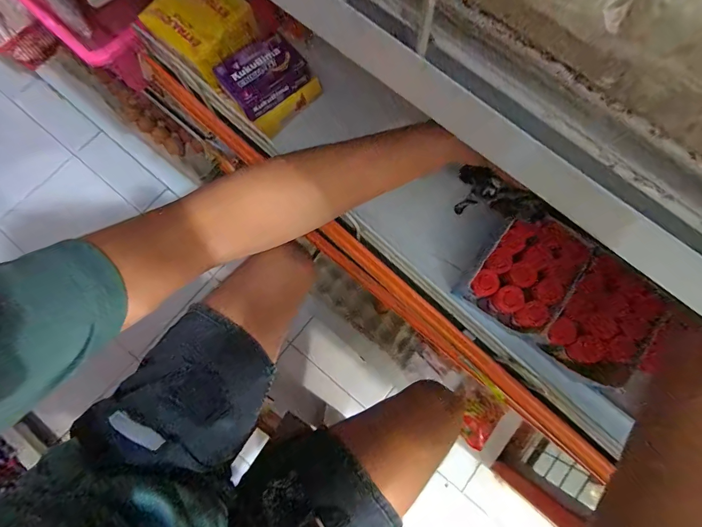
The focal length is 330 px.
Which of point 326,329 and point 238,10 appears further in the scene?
point 326,329

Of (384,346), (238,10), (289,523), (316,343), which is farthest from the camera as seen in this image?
(316,343)

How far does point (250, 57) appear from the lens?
36.3 cm

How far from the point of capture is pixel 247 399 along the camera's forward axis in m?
0.468

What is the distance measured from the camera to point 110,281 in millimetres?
213

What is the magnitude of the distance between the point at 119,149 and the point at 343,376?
3.741 feet

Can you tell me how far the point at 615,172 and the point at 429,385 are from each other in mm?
472

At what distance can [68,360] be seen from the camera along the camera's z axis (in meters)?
0.208

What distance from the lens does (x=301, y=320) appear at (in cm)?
95.1

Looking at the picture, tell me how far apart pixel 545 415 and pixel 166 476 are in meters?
0.418

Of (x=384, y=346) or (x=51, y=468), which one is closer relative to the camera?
(x=51, y=468)

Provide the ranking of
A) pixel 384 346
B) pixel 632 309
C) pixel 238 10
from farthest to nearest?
pixel 384 346
pixel 238 10
pixel 632 309

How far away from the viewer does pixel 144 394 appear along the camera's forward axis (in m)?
0.415

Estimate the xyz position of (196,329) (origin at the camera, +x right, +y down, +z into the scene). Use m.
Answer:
(-0.212, 0.091, 0.457)

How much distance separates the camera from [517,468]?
0.816 m

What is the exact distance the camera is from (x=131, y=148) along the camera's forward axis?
47.88 inches

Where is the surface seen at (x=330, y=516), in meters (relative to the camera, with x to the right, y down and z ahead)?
(-0.024, 0.302, 0.397)

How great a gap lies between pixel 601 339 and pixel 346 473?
328 millimetres

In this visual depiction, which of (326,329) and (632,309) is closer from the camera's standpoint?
(632,309)

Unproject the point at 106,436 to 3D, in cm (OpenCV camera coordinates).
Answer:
(-28.2, 19.9, 38.4)

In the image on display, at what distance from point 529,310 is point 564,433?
139 millimetres

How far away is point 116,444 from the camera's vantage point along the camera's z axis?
0.381 metres

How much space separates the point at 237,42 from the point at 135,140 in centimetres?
106.6
